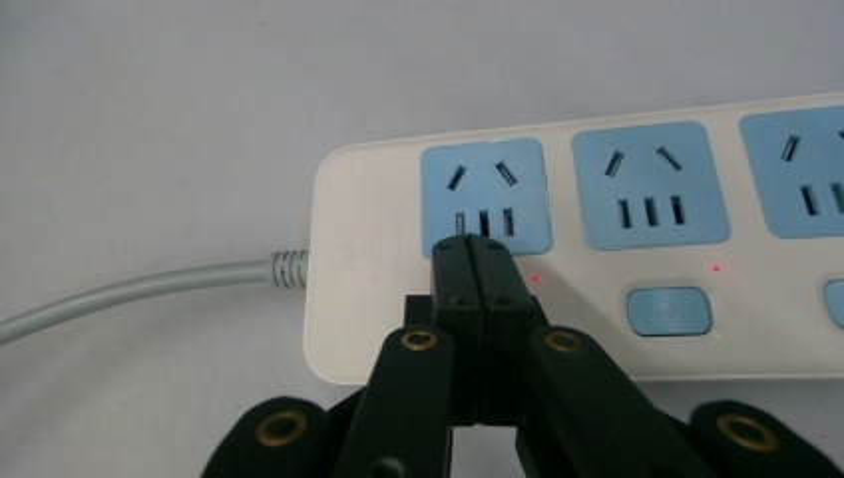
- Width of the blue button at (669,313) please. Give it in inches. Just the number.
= 0.4
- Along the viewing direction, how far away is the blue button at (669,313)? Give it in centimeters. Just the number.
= 10.0
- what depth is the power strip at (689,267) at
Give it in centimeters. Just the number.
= 10.2
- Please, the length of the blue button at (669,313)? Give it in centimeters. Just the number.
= 1.8
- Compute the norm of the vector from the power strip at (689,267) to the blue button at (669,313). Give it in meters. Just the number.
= 0.012
